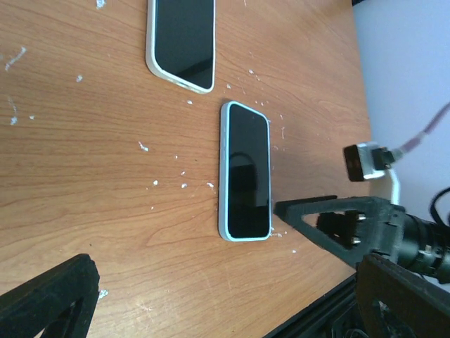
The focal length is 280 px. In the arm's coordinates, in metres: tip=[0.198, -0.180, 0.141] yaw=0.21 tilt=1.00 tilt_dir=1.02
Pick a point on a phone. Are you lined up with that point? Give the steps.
Phone: pixel (180, 51)
Spot straight below the gripper: (81, 251)
Offset right in the image ≈ 0.065 m
Offset up in the image ≈ 0.179 m
Image right, in the arm's axes = (cos(yaw), sin(yaw)) = (cos(0.21), sin(0.21)) = (0.978, 0.208)
Image up, in the arm's axes = (-sin(yaw), cos(yaw)) = (-0.208, 0.978)
Move = offset right × image right + offset up × image up = 0.065 × (0.978, 0.208) + 0.179 × (-0.208, 0.978) = (0.026, 0.189) m
Goal = tip + move = (0.198, -0.180) + (0.026, 0.189) = (0.224, 0.009) m
Length of the move = √(0.026² + 0.189²) = 0.191 m
Lined up (within 0.02 m)? 0.191 ≥ 0.02, so no
